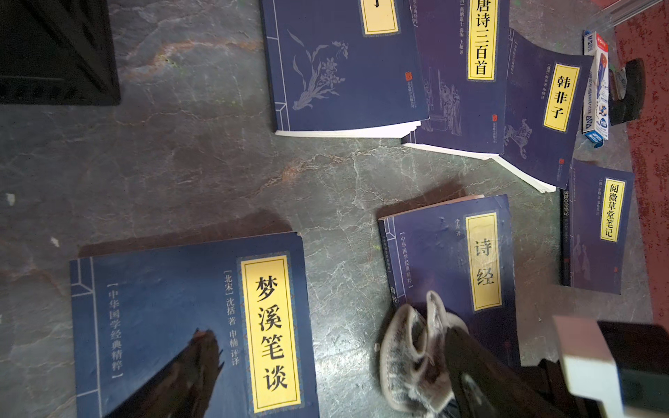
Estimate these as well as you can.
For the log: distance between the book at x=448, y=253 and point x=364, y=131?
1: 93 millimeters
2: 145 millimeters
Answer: 2
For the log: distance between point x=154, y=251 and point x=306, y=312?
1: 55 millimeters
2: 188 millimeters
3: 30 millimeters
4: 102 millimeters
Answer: 4
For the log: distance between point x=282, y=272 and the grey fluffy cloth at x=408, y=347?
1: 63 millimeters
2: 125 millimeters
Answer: 2
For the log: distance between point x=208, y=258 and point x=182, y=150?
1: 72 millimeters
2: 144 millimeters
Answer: 1
